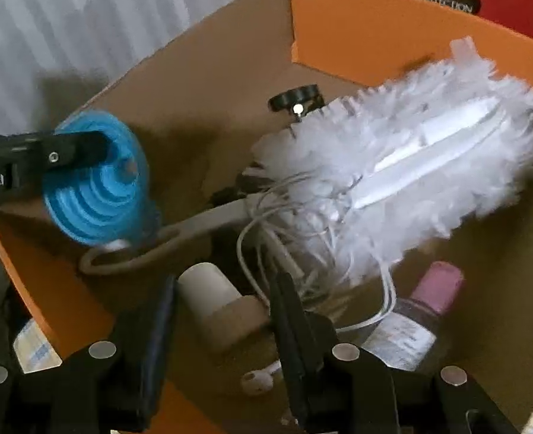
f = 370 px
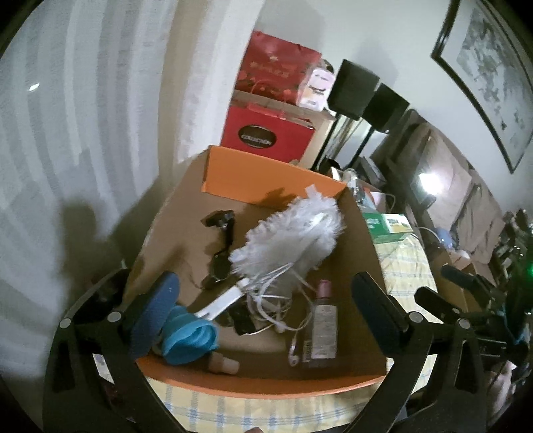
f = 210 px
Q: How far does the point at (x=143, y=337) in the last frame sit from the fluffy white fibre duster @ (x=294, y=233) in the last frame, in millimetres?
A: The distance is about 214 mm.
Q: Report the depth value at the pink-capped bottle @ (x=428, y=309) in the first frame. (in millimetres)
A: 163 mm from the camera.
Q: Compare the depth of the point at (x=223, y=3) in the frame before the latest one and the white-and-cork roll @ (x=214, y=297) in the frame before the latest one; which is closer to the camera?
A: That would be the white-and-cork roll @ (x=214, y=297) in the frame before the latest one.
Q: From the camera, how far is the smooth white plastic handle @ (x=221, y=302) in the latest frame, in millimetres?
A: Approximately 208 mm.
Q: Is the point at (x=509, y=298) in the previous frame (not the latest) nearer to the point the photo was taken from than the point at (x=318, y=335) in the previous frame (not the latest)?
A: No.
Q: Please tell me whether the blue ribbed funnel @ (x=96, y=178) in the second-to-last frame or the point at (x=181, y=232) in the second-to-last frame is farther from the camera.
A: the point at (x=181, y=232) in the second-to-last frame
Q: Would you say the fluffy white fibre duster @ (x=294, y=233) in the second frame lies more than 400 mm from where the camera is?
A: No.
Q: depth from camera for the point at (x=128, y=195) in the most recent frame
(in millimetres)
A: That's 308 mm.
